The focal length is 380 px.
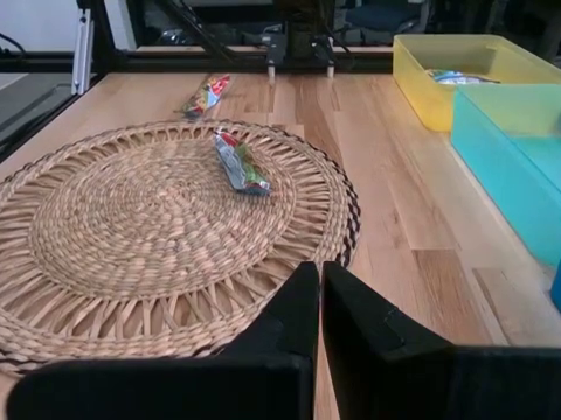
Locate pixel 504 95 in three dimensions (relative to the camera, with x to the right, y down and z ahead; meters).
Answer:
(0.289, -0.149, 0.430)

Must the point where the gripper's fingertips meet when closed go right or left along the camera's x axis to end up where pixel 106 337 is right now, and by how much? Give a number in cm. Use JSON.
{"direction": "left", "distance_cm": 14.1}

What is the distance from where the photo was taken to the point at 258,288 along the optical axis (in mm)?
281

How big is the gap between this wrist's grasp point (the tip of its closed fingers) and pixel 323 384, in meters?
0.15

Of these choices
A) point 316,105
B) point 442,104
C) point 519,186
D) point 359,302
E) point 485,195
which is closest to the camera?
point 359,302

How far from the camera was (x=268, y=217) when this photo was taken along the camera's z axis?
35.2cm

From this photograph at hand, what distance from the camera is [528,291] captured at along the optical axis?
0.27 m

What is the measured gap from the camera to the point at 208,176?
415 mm

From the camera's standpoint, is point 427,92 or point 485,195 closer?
point 485,195

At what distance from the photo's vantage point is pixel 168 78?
717 millimetres

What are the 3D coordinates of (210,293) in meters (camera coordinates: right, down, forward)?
(-0.054, 0.067, 0.279)

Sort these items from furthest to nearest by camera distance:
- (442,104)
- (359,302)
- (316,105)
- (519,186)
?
(316,105), (442,104), (519,186), (359,302)

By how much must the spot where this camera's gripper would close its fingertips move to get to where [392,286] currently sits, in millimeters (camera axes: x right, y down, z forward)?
(75, 44, 174)

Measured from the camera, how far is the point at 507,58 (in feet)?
1.89

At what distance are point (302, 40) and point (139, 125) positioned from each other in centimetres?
36.0

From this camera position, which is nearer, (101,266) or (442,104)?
(101,266)

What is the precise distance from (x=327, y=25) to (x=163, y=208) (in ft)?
1.58

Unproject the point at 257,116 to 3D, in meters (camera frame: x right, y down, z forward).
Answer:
(-0.035, -0.154, 0.572)

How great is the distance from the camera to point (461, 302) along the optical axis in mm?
265

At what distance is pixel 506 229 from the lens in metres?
0.33

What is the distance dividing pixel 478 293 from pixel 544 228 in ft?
0.28

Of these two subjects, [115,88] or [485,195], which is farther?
[115,88]

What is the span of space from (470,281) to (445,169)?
0.600ft

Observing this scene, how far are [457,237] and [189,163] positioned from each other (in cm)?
31.7

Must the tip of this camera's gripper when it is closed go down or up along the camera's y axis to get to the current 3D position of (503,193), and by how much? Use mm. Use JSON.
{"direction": "up", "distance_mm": 37}

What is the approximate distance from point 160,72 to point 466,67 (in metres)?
0.60

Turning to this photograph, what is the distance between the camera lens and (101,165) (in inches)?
16.98
